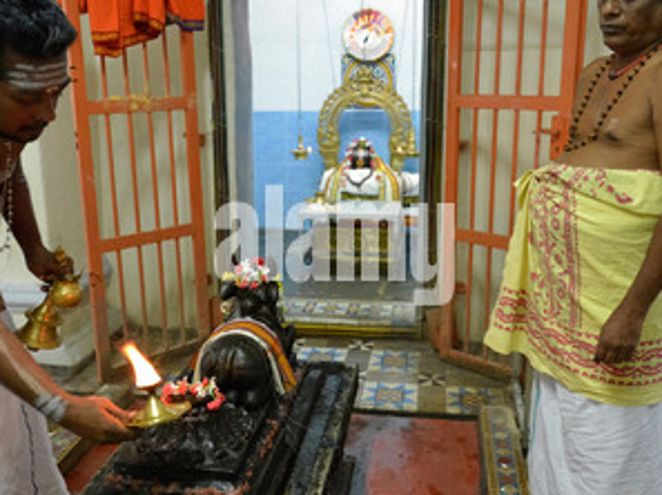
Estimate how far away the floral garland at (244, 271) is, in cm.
320.9
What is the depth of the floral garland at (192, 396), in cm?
253.5
